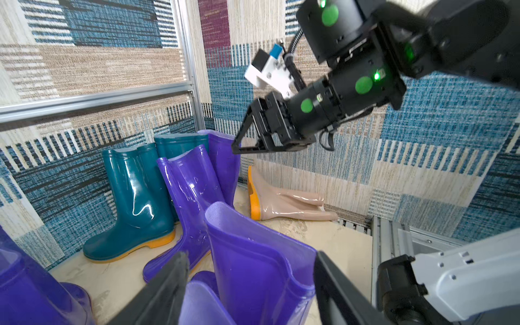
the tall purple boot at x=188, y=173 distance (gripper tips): 42.9 centimetres
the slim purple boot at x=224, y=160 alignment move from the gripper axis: Left by 7.4 centimetres, down by 14.8 centimetres
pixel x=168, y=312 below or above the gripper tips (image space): Below
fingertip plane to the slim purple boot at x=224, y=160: 38.8 centimetres
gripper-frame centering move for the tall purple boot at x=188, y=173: Left by 16.9 centimetres, down by 16.8 centimetres
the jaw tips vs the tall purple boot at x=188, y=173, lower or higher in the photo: Lower
